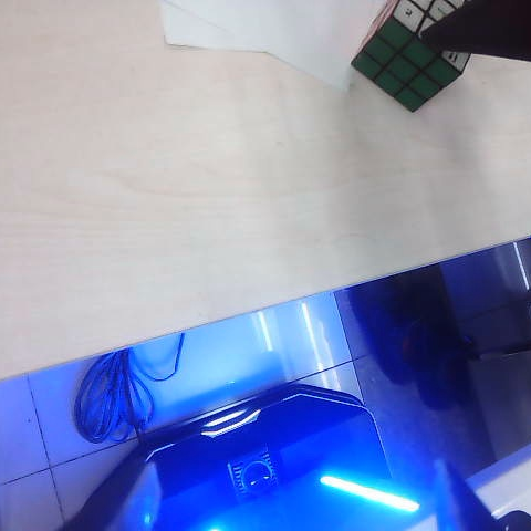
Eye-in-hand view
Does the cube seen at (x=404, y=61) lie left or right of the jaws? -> right
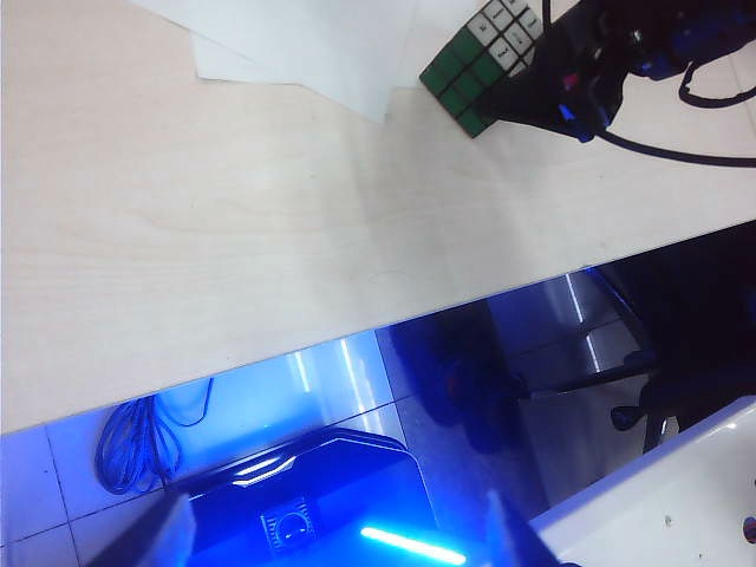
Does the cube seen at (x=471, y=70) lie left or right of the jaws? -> right
